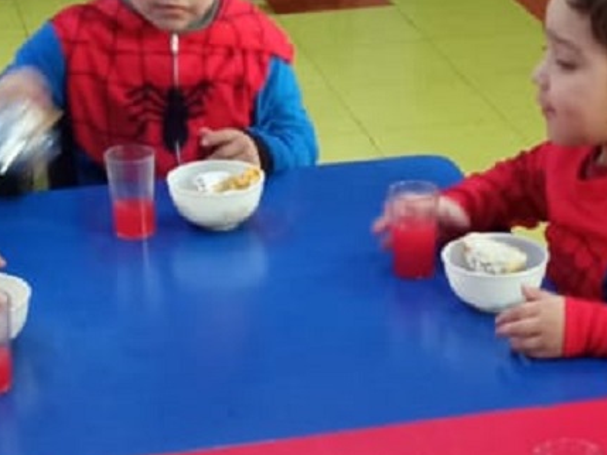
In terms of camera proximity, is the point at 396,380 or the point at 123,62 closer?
the point at 396,380

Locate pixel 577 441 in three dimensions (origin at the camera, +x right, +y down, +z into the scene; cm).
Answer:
(26, 21, 164)

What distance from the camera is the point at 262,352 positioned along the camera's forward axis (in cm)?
200

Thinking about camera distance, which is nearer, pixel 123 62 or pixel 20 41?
pixel 123 62

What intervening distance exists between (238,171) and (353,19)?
10.8 ft

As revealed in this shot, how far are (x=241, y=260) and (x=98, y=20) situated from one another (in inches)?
24.9

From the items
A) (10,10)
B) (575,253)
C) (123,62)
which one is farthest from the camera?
(10,10)

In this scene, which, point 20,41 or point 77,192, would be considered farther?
point 20,41

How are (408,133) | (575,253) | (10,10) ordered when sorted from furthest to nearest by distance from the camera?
(10,10)
(408,133)
(575,253)

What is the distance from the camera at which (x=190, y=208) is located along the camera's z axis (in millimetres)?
2345

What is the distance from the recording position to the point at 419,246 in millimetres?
2195

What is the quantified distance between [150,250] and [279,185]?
0.95 feet

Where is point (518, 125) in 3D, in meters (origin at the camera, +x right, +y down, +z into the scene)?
(0.59, -0.28, 4.76)

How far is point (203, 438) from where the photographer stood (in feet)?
5.93

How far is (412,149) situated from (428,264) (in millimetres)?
2409

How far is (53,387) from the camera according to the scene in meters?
1.93

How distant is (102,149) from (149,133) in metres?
0.08

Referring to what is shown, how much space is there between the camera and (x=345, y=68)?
5.22 metres

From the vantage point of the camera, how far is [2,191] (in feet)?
8.18

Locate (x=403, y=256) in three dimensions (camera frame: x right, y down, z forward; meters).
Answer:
(0.13, 0.04, 2.20)

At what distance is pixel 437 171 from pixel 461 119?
228cm

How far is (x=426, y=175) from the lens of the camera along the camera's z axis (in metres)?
2.54

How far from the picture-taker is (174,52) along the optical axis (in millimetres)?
2726
